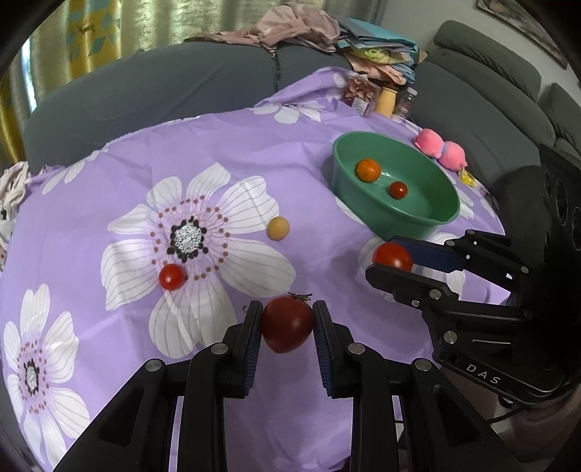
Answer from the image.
Between the point at <102, 291> and the dark tomato at pixel <287, 324>, the one that comes first in depth is the dark tomato at pixel <287, 324>.
When the point at <290, 265> and the point at <170, 111> are compared by distance to the camera, the closer is the point at <290, 265>.
Of the point at <104, 235> and the point at <120, 328>, the one nearer the lens is the point at <120, 328>.
The camera is separated from the point at <142, 290> by 187mm.
The point at <332, 73> appears at a camera distance of 513mm.
